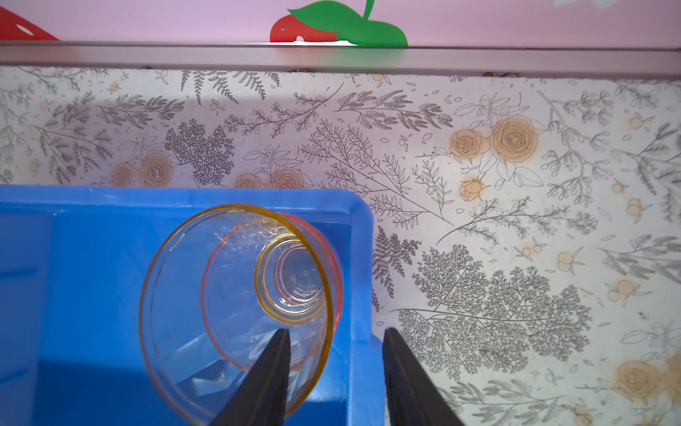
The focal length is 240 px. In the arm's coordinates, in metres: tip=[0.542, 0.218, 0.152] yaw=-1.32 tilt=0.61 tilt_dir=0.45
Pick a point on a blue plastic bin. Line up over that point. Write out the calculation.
Blue plastic bin: at (81, 238)
Spot straight below the gripper: (333, 344)
Gap right in the picture ≈ -0.293 m
Gap up in the picture ≈ 0.040 m
Picture right, in the arm's axes = (cos(yaw), sin(yaw)) = (cos(-1.32), sin(-1.32)) = (0.248, -0.969)
Picture up, in the arm's axes = (-sin(yaw), cos(yaw)) = (0.969, 0.248)
Move = gap right × picture right + gap up × picture up = -0.293 × (0.248, -0.969) + 0.040 × (0.969, 0.248) = (-0.034, 0.294) m
Goal = tip + move = (0.542, 0.218) + (-0.034, 0.294) = (0.508, 0.512) m
Length of the move = √((-0.034)² + 0.294²) = 0.296 m
Lined up before the move (within 0.02 m)? 0.296 ≥ 0.02, so no
